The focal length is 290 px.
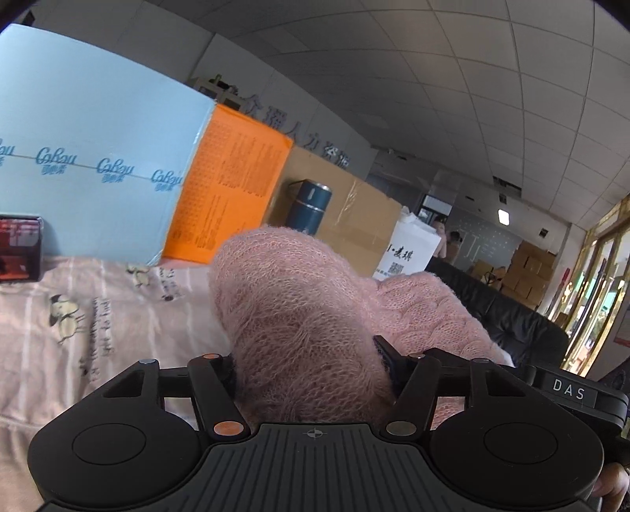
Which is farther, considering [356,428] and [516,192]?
[516,192]

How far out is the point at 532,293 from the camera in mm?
3138

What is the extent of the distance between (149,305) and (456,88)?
10.640 ft

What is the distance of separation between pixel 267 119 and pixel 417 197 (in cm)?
337.8

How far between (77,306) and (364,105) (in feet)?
15.652

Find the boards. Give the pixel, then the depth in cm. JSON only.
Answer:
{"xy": [91, 158], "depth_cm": 25.1}

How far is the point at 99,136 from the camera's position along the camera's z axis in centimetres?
24.7

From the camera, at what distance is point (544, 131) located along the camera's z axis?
2.049m

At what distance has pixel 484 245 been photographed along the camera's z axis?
526.9cm

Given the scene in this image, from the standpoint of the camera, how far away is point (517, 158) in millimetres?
3003

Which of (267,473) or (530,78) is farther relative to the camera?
(530,78)

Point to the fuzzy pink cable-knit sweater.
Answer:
(299, 315)

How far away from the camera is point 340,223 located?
0.701 meters

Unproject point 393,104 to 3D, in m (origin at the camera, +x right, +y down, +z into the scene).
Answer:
(1.075, -2.316, 3.531)

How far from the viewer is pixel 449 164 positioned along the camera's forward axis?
4.811 m

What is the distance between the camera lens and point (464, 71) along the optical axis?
1.974 meters

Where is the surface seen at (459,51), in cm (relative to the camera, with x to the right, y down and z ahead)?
(119.7, -183.1, 171.6)

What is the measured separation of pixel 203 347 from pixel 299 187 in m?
0.391

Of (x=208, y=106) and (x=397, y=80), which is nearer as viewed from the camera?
(x=208, y=106)
